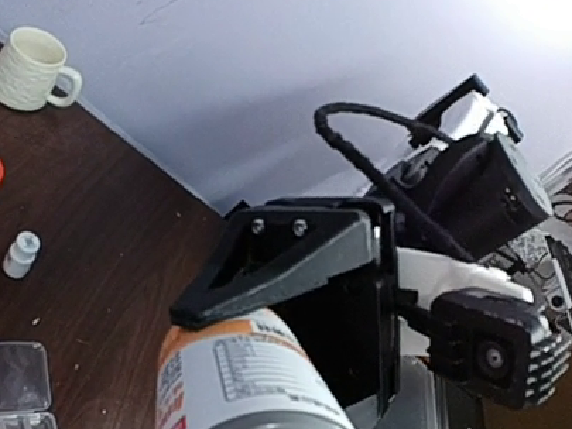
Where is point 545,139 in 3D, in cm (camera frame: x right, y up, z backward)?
(42.4, 13.4, -69.9)

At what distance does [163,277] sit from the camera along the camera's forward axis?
61.0 centimetres

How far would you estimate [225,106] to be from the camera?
752mm

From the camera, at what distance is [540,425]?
239.7 centimetres

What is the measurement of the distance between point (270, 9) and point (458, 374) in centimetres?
62.6

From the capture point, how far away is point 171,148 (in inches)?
31.63

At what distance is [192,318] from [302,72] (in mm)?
622

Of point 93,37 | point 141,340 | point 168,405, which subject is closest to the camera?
point 168,405

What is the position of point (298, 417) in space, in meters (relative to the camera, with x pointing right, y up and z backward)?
(0.003, -0.041, -0.089)

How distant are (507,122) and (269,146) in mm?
397

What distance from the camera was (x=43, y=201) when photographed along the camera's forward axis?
0.541 metres

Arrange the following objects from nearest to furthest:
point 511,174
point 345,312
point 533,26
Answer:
point 345,312, point 511,174, point 533,26

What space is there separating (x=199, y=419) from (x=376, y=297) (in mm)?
114

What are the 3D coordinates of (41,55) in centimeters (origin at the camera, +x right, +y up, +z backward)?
(-35.5, 24.3, -61.6)

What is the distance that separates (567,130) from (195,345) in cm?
75.9

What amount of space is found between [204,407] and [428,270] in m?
0.132

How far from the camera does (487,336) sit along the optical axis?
0.155 meters

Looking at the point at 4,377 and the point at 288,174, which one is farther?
the point at 288,174

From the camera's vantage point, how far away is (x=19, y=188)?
0.525 metres

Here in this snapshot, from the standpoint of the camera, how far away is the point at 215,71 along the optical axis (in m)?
0.725

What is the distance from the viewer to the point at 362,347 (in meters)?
0.199

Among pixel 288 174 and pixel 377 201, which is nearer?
pixel 377 201

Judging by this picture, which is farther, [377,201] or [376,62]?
[376,62]
